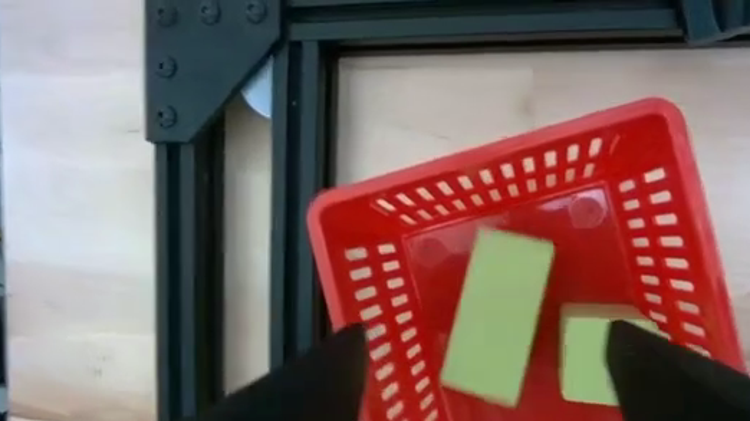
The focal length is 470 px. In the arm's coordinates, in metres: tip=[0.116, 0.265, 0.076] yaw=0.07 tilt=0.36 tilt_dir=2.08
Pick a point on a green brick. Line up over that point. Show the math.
Green brick: at (496, 316)
Going straight down, the gripper lands at: (497, 312)
Gap right in the image ≈ 0.000 m
Gap up in the image ≈ -0.002 m
Image right, in the arm's axes = (cos(yaw), sin(yaw)) = (cos(0.07), sin(0.07)) = (0.998, 0.070)
Image up, in the arm's axes = (-sin(yaw), cos(yaw)) = (-0.070, 0.998)
Move = gap right * image right + gap up * image up = 0.000 * (0.998, 0.070) + (-0.002) * (-0.070, 0.998) = (0.000, -0.002) m
New position = tip + move = (0.116, 0.265) + (0.000, -0.002) = (0.116, 0.263) m
Distance to move = sqrt(0.000^2 + (-0.002)^2) = 0.002 m
Lined up before the move (within 0.02 m)? 0.002 < 0.02, so yes
